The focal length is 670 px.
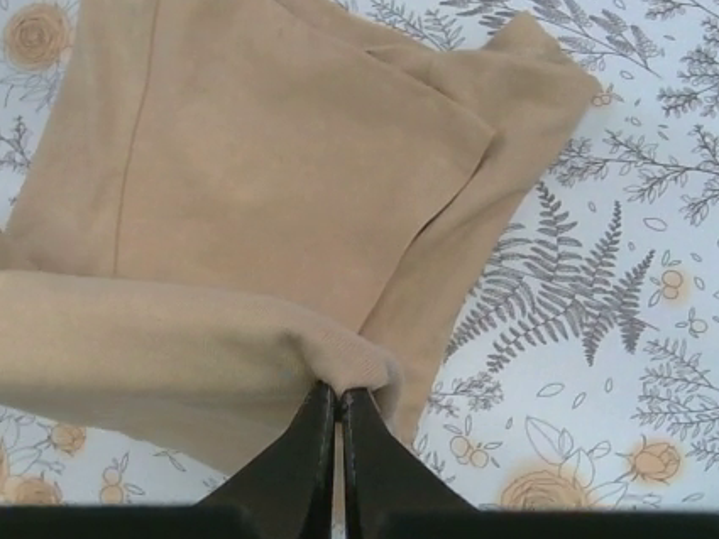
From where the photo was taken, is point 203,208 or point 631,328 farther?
point 203,208

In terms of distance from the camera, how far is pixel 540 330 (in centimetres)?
31.2

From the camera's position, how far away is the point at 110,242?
0.34m

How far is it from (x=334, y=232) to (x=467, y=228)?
2.57 inches

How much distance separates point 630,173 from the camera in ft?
1.05

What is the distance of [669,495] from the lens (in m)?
0.29

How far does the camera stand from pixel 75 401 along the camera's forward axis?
0.522 feet

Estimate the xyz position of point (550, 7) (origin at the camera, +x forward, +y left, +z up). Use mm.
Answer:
(338, -95, 130)

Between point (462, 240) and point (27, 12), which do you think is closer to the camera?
point (462, 240)

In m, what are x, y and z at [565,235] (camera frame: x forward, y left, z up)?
(0.318, -0.098, 0.016)

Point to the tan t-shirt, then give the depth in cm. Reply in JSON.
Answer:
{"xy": [244, 149], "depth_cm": 34.4}

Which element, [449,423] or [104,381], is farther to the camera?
[449,423]

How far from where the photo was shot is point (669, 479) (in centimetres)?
29.5

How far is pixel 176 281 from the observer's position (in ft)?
1.11

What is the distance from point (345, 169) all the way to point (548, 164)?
9.8 cm

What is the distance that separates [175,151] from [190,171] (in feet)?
0.05

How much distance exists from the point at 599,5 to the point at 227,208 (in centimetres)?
21.0

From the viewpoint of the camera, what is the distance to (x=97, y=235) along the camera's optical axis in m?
0.35
